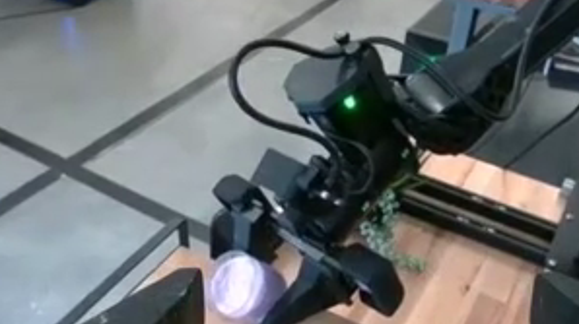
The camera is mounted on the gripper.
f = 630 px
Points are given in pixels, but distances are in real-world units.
Prompt: Estimate the distance that separates the point at (422, 30) and the point at (100, 154). Tell me briefly.
Response: approx 1.30m

Prompt: Tell me the distance from the camera to the point at (201, 144). Answer in a sentence.
Response: The depth is 2.53m.

Prompt: Between the point at (123, 8) and the point at (55, 10), how far is it? Tell me briefly.
Response: approx 0.36m

Prompt: At what distance from the camera does the point at (55, 10) appear? Answer in a sentence.
Response: Its depth is about 3.50m.

Prompt: Which sits closer to the camera, the point at (123, 8) or the point at (422, 30), in this frame? Answer in a sentence.
Response: It's the point at (422, 30).

Prompt: Determine whether the point at (100, 154) is positioned farther from the camera than the point at (348, 260).
Response: Yes.

Prompt: What distance separates the point at (35, 162) from the camera? Tell me briefly.
Response: About 2.39m.

Prompt: I'm wondering how far the point at (348, 260) is from the point at (35, 162). Tell me briefly.
Response: roughly 2.15m

